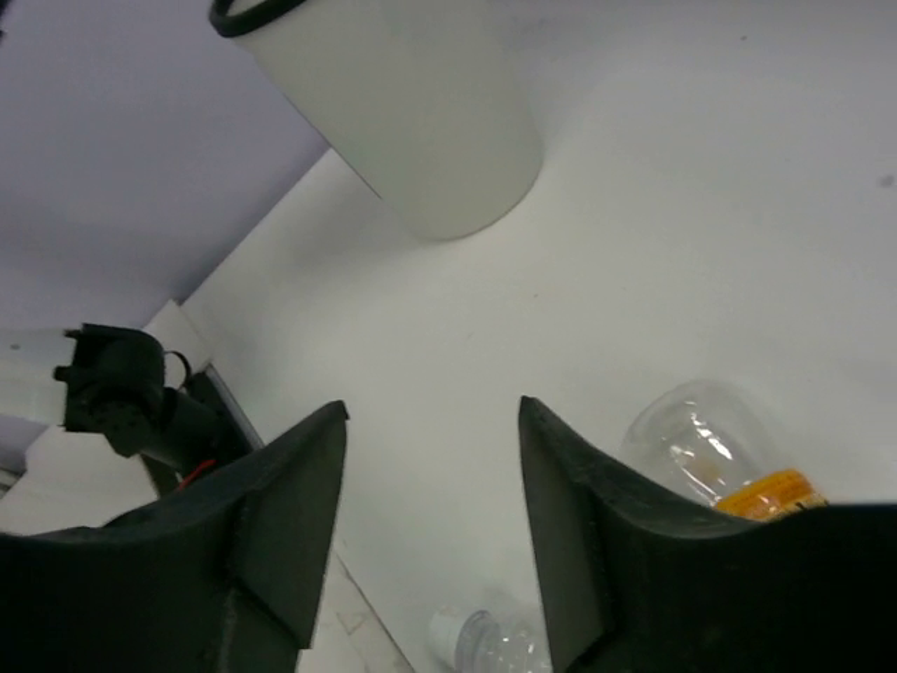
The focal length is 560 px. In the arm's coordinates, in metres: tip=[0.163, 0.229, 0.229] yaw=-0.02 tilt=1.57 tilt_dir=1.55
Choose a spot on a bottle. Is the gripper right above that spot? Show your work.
Bottle: at (698, 442)
Where the gripper would land: (631, 598)
Error right in the picture ≈ 0.057 m
Error up in the picture ≈ 0.052 m
Picture right, in the arm's axes = (cos(yaw), sin(yaw)) = (cos(-0.02), sin(-0.02)) = (1.000, -0.020)
Picture up, in the arm's axes = (-sin(yaw), cos(yaw)) = (0.020, 1.000)
Move = error right × picture right + error up × picture up = 0.057 × (1.000, -0.020) + 0.052 × (0.020, 1.000) = (0.058, 0.051) m
New position = tip + move = (0.163, 0.229) + (0.058, 0.051) = (0.221, 0.280) m
Distance to move = √(0.058² + 0.051²) = 0.077 m
Lined up (within 0.02 m)? 0.077 ≥ 0.02, so no
